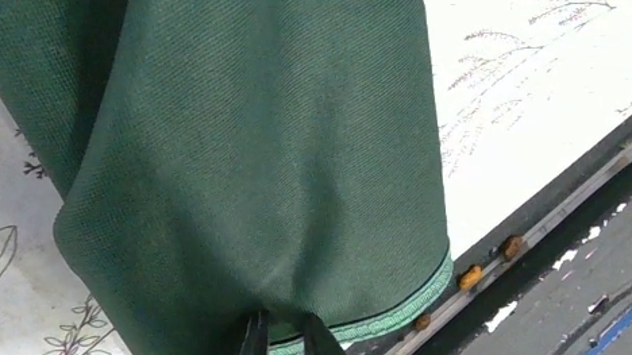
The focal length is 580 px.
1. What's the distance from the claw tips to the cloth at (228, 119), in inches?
~2 inches
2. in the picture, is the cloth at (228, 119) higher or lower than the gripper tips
higher
